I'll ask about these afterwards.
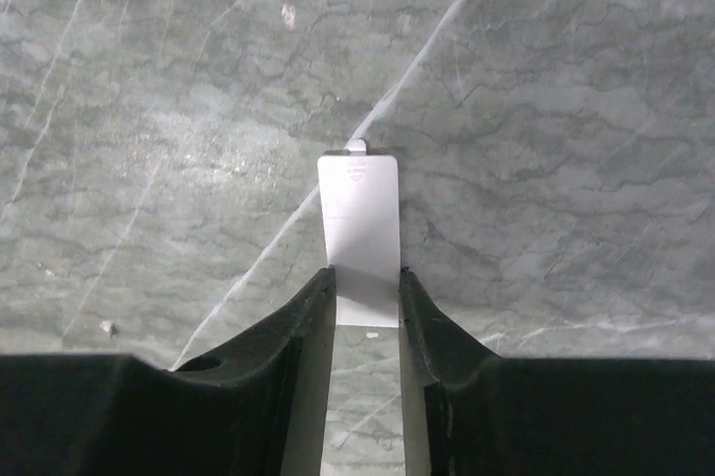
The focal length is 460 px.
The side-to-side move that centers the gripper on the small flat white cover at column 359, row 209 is 0.002 m to the left.
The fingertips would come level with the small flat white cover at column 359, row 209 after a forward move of 0.012 m.
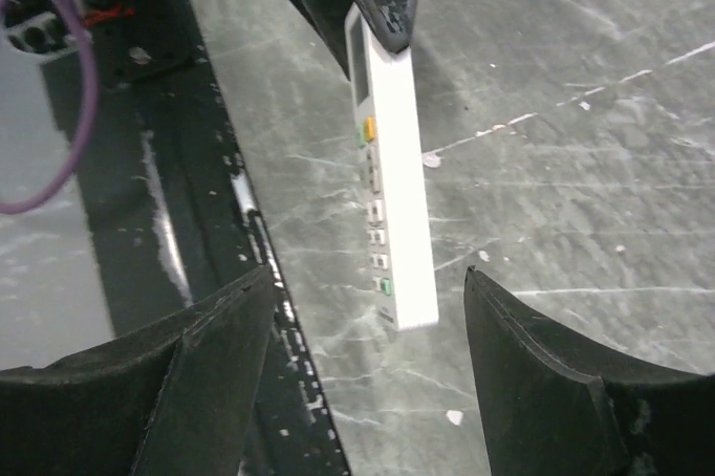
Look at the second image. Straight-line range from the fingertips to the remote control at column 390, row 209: 0.049 m.
